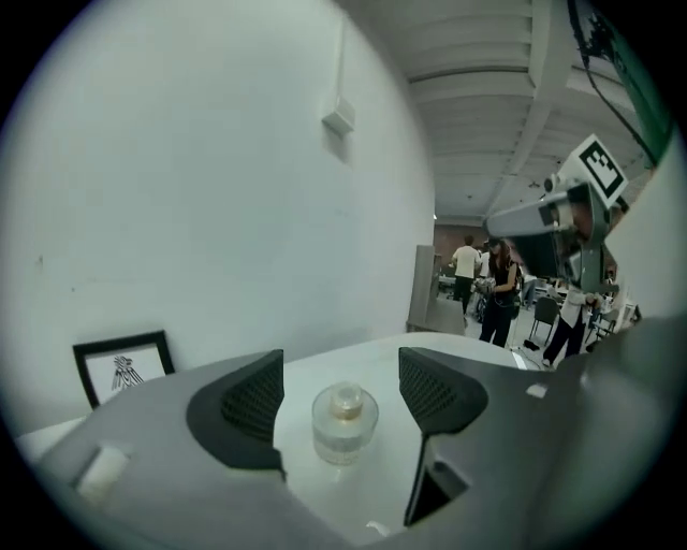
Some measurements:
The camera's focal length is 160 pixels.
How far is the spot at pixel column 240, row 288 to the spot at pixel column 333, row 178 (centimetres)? I'd say 33.5 cm.
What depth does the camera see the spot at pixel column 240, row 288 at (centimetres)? Around 24.6 cm.
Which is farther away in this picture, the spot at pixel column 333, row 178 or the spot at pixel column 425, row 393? That's the spot at pixel column 333, row 178.
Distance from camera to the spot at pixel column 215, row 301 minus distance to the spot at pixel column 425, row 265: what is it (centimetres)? -94.6 cm, approximately.
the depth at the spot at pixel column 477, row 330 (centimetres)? Somewhere near 237.9 cm.
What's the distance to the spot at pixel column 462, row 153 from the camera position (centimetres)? Estimated at 183.2 cm.
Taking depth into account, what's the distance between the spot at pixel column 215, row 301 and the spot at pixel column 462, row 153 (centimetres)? About 323.6 cm.
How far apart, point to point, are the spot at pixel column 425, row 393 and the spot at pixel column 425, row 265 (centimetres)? They're about 124.9 cm apart.
